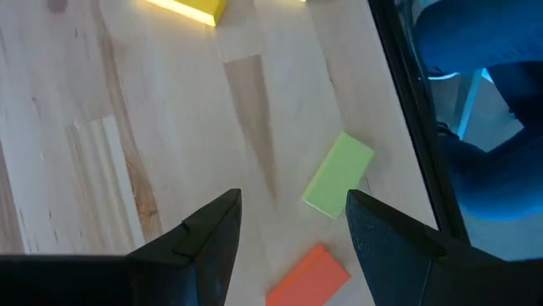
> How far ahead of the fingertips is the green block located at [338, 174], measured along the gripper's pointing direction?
9.8 centimetres.
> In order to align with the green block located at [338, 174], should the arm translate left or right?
Right.
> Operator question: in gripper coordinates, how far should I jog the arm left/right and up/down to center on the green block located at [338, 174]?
4.0 centimetres to the right, 3.1 centimetres down.
